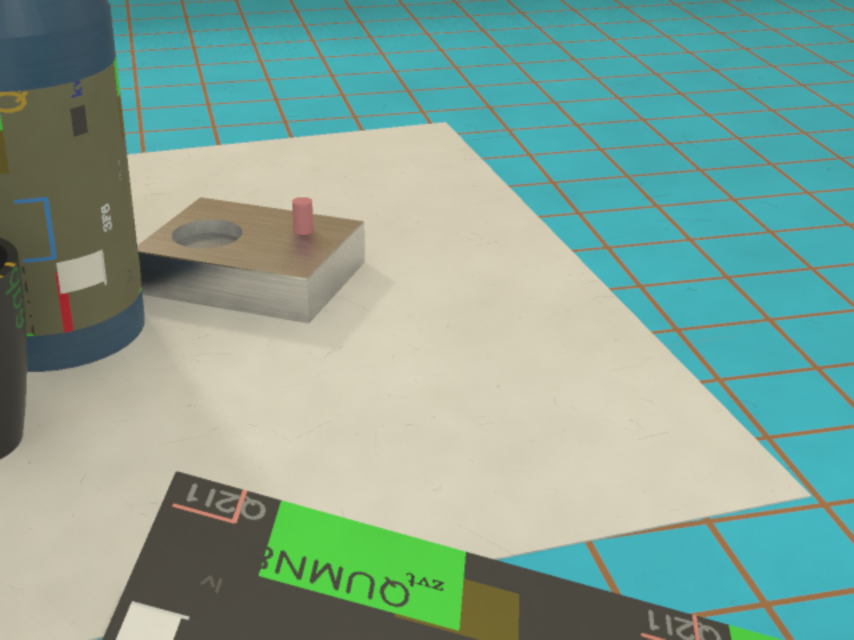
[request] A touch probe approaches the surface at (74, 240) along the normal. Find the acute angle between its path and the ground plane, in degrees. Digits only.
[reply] 0
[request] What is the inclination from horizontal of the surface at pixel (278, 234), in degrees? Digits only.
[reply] 0
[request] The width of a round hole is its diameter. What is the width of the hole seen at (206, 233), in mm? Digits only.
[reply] 29
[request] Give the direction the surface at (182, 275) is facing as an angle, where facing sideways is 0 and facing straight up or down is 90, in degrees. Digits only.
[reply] 0
